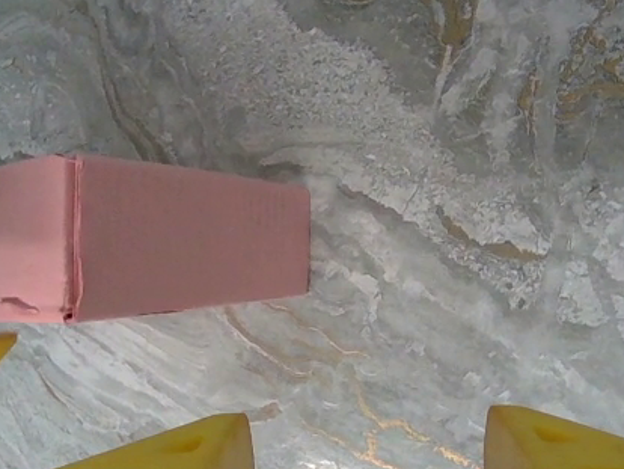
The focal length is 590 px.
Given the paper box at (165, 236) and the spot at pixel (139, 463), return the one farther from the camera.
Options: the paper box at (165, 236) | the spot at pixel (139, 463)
the paper box at (165, 236)
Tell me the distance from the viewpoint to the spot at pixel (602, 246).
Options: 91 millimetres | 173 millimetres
173 millimetres
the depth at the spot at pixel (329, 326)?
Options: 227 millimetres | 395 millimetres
227 millimetres
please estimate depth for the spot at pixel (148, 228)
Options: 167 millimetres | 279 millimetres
167 millimetres
